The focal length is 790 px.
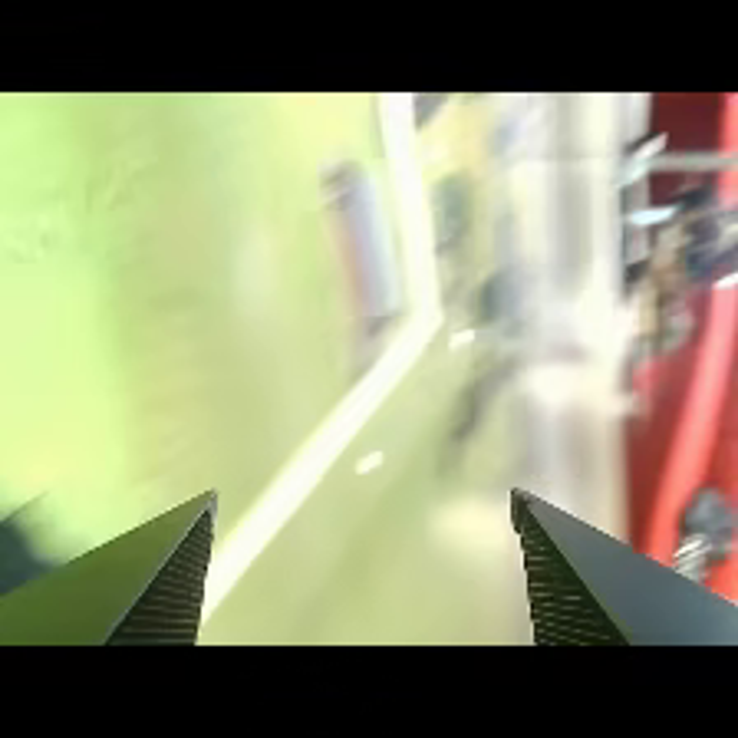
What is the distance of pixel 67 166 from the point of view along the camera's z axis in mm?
223

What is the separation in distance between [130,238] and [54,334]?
0.04m

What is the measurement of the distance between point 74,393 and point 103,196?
0.194 ft

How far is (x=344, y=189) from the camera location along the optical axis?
1.152ft

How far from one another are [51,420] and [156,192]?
81mm

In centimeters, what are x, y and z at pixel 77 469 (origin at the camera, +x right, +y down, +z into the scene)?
(-7.8, 2.6, 23.1)

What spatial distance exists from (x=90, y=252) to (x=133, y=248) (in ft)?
0.06

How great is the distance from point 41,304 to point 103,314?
0.074ft

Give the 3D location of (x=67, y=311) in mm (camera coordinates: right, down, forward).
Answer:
(-79, -20, 225)

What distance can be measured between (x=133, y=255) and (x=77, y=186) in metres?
0.03

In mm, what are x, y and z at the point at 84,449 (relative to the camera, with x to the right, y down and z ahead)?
(-77, 20, 233)

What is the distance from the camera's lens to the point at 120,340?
24.3 centimetres

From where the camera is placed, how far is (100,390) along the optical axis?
23.7 centimetres

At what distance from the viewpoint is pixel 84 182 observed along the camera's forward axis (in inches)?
8.97

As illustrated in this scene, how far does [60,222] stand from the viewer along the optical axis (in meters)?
0.22

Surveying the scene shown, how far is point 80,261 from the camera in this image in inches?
9.00

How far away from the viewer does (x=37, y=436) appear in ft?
0.72

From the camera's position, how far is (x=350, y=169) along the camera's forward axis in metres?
0.35
